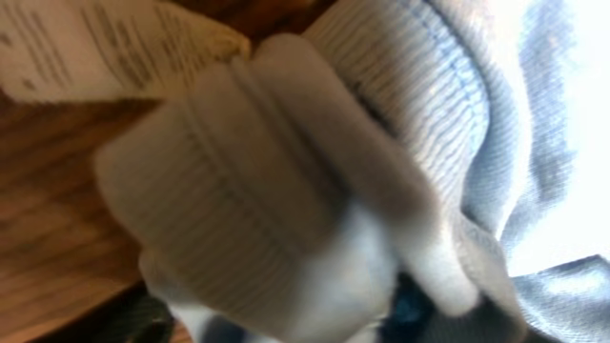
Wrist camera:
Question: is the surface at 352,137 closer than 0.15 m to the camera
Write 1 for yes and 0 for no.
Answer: 1

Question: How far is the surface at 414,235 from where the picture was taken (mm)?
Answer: 69 mm.

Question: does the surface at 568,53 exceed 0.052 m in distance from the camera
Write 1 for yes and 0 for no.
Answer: 1

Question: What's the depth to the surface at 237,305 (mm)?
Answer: 73 mm.

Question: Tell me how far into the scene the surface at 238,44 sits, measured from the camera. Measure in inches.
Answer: 2.6 in.

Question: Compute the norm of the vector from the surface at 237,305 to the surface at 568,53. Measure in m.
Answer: 0.104 m.

